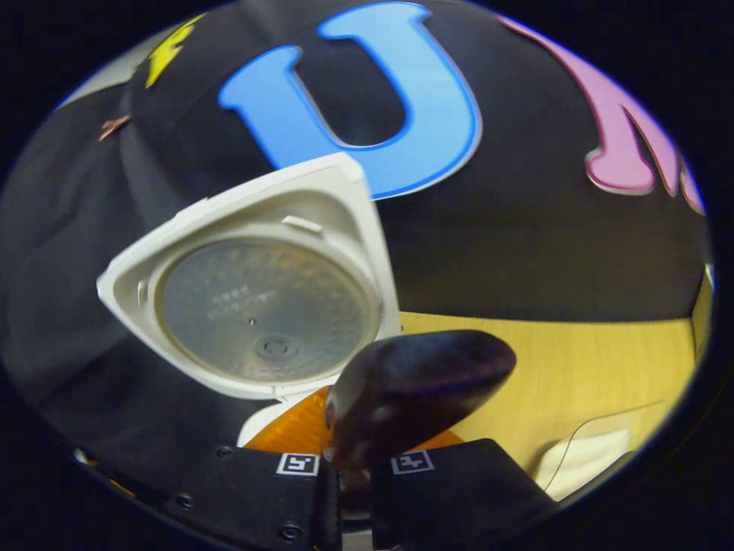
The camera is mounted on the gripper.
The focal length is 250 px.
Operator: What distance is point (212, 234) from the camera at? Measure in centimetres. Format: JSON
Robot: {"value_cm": 12.9}
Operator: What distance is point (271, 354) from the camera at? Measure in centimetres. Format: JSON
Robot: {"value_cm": 20.7}
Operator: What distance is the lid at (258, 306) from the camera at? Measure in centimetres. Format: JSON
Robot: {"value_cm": 17.1}
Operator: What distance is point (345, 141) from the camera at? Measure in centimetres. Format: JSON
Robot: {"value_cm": 24.1}
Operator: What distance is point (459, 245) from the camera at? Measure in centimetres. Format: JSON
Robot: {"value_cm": 34.3}
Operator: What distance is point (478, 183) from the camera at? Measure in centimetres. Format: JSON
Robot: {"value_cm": 23.6}
